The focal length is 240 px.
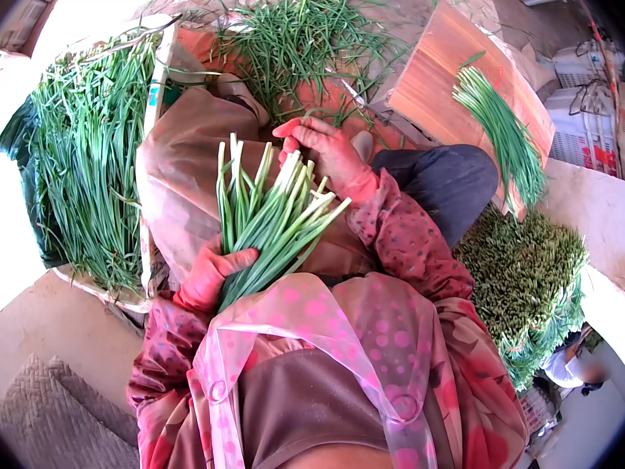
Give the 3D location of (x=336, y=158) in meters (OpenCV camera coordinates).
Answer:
(0.030, -0.094, 0.286)

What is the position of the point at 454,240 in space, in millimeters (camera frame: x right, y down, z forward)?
(254, 10, 377)

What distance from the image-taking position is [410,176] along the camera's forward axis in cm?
44.6

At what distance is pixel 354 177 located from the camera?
30.1 centimetres

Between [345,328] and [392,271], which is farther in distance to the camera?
[392,271]

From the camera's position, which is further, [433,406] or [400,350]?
[400,350]

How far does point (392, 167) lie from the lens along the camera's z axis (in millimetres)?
493

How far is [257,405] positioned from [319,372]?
0.200 ft

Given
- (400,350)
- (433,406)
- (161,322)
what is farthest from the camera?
(161,322)

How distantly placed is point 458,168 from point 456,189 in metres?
0.040

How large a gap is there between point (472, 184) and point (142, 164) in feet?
1.759

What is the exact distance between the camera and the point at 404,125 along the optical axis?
0.660 metres

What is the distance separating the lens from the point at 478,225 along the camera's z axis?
2.642 feet

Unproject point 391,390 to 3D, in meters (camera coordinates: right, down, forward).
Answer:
(0.063, 0.122, 0.153)

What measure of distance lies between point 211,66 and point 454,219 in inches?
30.93

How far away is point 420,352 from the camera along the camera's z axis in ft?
0.584

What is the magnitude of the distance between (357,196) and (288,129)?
0.411 ft

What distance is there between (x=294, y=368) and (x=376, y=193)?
223mm

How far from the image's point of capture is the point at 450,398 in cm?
13.5

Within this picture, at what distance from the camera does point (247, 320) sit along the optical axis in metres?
0.182

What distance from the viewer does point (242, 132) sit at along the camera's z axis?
19.62 inches

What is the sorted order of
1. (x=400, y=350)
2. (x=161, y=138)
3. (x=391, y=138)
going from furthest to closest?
(x=391, y=138) > (x=161, y=138) > (x=400, y=350)

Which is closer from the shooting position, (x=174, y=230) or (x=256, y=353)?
(x=256, y=353)
